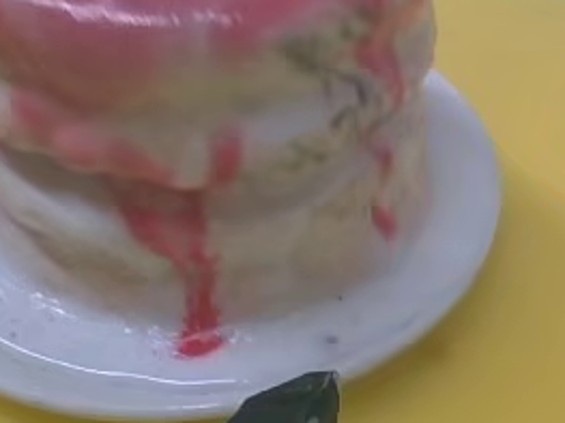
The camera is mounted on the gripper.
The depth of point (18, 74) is 4.8 inches.
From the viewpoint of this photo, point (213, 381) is 5.5 inches away.
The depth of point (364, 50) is 4.8 inches.
